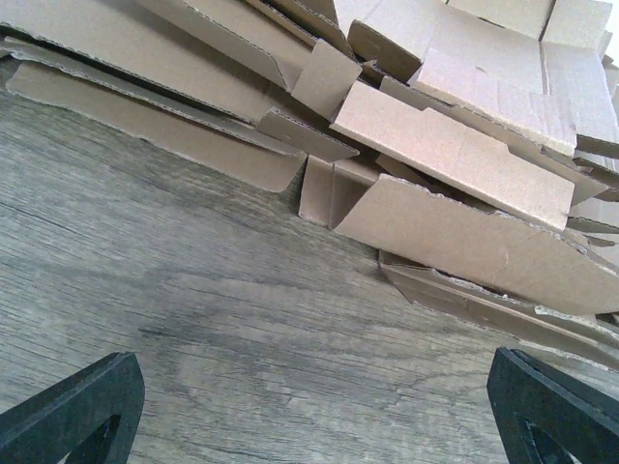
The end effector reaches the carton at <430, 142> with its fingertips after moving 5.8 centimetres right, 3.4 centimetres up and 11.9 centimetres forward.
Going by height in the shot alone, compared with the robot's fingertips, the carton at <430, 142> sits higher.
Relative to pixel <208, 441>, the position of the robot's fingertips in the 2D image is higher.
